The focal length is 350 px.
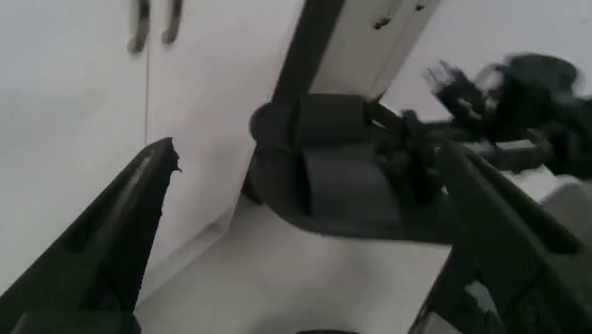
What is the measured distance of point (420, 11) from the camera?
1.130 metres

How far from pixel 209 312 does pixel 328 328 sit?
0.932 ft

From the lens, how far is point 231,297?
811 mm

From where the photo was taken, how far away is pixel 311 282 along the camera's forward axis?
905 millimetres

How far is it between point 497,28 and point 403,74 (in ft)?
1.187

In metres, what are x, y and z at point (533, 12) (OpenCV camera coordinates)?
(0.772, -0.503, 1.148)

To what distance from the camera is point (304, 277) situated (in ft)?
2.989

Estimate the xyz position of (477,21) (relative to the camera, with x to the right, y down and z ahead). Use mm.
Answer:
(638, -513, 1243)

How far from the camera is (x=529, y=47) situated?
3.933 feet

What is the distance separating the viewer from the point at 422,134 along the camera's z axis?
1.242 ft

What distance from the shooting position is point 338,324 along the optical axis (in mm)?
851

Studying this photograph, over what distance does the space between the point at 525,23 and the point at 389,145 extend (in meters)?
1.119

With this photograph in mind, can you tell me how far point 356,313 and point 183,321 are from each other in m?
0.428

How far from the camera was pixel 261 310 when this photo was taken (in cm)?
81.0

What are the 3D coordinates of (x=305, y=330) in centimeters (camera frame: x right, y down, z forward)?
(1.9, 38.1, 81.6)

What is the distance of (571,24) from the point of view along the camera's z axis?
43.94 inches
